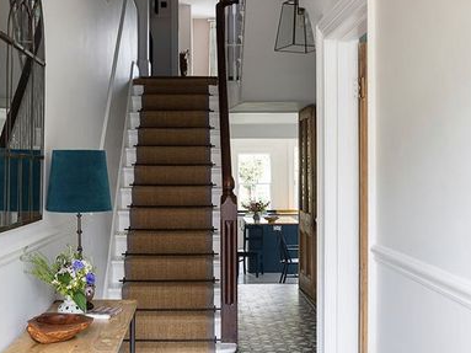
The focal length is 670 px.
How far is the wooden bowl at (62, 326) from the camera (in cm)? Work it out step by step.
Endpoints: (26, 325), (89, 325)
Physical size ~ 25.2 cm
Size in pixels = 89 - 26 = 63 px
Distance from the camera = focal length * physical size / size in pixels = 670 * 25.2 / 63 = 268.0 cm
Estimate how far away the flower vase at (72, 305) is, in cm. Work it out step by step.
Endpoints: (57, 309), (86, 310)
Physical size ~ 12.8 cm
Size in pixels = sqrt((86 - 57)**2 + (310 - 309)**2) = 29 px
Distance from the camera = focal length * physical size / size in pixels = 670 * 12.8 / 29 = 295.7 cm
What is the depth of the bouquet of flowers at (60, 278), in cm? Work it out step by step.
Endpoints: (24, 252), (91, 308)
Physical size ~ 38.0 cm
Size in pixels = sqrt((91 - 24)**2 + (308 - 252)**2) = 87 px
Distance from the camera = focal length * physical size / size in pixels = 670 * 38.0 / 87 = 292.6 cm
